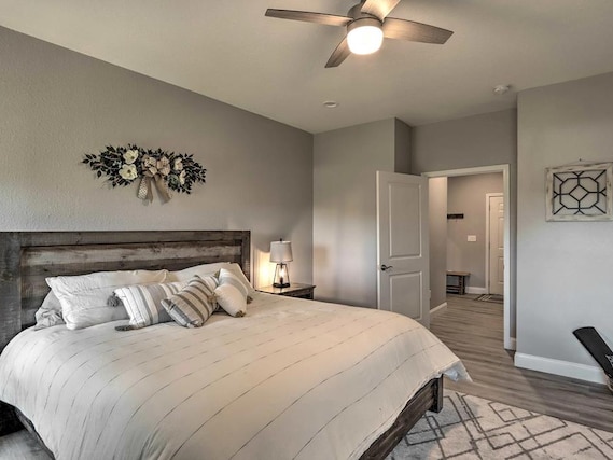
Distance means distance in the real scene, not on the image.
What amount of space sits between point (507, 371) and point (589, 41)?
2814 millimetres

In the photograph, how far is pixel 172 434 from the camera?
1207 millimetres

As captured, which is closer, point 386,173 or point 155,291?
point 155,291

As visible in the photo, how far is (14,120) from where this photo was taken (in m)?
2.51

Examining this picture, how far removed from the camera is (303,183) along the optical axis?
4.84 metres

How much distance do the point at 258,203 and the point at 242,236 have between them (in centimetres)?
47

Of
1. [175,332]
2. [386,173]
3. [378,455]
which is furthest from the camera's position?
[386,173]

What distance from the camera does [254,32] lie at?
8.02 feet

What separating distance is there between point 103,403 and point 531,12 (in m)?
3.11

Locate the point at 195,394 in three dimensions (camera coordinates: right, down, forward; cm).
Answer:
(-41, 62, 134)

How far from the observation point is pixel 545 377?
10.3 ft

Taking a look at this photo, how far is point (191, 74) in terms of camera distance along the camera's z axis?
3.13 metres

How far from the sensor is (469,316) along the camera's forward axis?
5397 mm

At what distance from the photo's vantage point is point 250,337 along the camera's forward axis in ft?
6.53

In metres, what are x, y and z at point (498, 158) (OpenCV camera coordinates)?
(2.21, -0.82, 4.01)

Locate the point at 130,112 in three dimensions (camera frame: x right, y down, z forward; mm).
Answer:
(-1491, -1001, 3079)

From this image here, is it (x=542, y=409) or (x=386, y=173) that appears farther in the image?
(x=386, y=173)

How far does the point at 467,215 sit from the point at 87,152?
6.88 m

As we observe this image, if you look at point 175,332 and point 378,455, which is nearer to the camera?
point 378,455

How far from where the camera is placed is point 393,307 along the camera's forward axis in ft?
13.4

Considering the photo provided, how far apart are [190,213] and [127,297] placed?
1.26 m

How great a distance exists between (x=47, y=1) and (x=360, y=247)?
3.61m

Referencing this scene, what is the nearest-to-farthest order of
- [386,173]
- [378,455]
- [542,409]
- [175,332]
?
[378,455] < [175,332] < [542,409] < [386,173]
